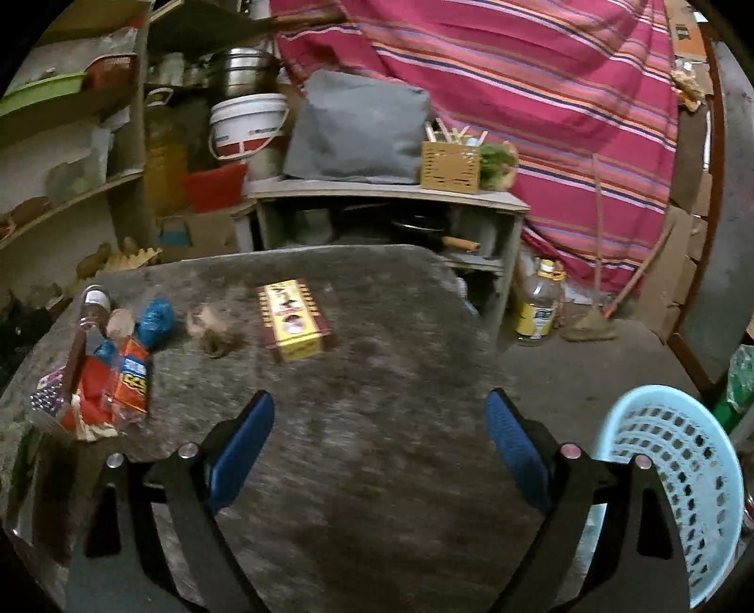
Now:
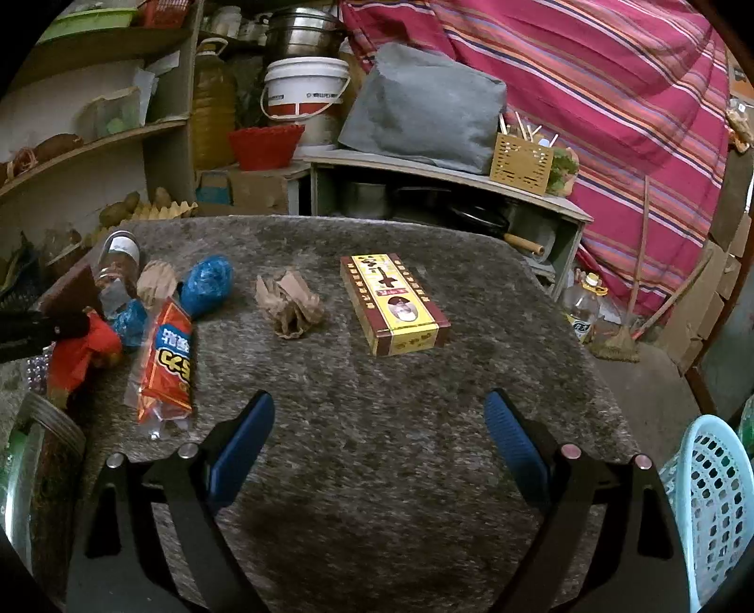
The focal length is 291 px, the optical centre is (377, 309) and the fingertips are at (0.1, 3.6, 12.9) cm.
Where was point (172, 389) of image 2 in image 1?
[132, 399]
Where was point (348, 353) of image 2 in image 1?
[254, 363]
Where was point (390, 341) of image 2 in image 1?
[280, 350]
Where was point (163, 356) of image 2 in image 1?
[126, 377]
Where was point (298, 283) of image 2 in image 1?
[212, 314]
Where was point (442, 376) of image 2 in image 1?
[322, 374]
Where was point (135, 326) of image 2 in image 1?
[108, 358]
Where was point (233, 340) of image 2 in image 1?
[176, 362]
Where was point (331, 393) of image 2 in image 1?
[237, 393]
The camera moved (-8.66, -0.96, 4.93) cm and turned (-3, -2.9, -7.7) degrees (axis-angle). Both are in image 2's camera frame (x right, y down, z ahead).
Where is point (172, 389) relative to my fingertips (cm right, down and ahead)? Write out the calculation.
Same point in image 1: (132, 399)
Lens distortion: too large to triangulate
Estimated depth: about 14.1 cm
Right of the camera: about -12.7 cm
Down from the camera: about 4.9 cm
From the fingertips = (right, down, depth) - fingertips = (-12.7, 4.9, 14.1) - (0.1, 3.6, 12.9) = (-12.8, 1.3, 1.2) cm
Between the fingers? no
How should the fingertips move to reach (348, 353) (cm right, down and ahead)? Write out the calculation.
Same point in image 1: (254, 363)
Lens distortion: too large to triangulate
Estimated depth: about 21.0 cm
Right of the camera = (x - centre x) * depth / focal length = (348 - 377) * 21.0 / 291 = -2.1 cm
Down from the camera = (y - centre y) * depth / focal length = (353 - 309) * 21.0 / 291 = 3.2 cm
From the fingertips = (right, down, depth) - fingertips = (-2.1, 3.2, 21.0) - (0.1, 3.6, 12.9) = (-2.2, -0.4, 8.1) cm
Between the fingers? no
